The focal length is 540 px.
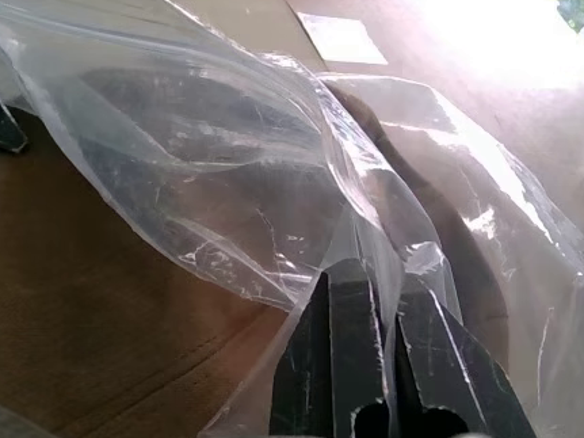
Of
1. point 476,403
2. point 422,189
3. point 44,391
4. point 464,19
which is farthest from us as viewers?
point 464,19

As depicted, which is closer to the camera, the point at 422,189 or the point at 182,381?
the point at 182,381

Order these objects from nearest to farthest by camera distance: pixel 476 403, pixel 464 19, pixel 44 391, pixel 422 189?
pixel 476 403 → pixel 44 391 → pixel 422 189 → pixel 464 19

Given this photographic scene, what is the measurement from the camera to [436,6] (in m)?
0.465

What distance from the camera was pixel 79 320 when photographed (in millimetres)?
166

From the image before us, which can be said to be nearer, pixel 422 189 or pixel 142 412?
pixel 142 412

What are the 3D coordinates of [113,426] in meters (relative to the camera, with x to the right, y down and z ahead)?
(-0.052, 0.060, 0.154)

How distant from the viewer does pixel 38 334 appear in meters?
0.161

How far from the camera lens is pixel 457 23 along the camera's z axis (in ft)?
1.514

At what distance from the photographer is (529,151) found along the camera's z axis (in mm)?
379

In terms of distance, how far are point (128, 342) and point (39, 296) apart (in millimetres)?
30

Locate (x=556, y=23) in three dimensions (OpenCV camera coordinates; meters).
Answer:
(0.293, -0.216, 0.587)

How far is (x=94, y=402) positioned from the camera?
0.156m

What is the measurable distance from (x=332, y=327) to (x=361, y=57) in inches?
12.02

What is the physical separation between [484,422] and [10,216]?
6.34 inches

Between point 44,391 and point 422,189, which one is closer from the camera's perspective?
point 44,391

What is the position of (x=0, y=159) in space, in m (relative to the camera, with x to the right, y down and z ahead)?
(-0.095, -0.019, 0.183)

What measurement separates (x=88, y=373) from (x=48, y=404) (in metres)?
0.014

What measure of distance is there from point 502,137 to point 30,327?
0.320 metres

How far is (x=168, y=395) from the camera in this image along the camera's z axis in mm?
162

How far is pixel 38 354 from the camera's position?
158mm

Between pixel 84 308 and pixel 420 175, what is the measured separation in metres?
0.174

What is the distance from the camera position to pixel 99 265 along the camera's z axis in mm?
176
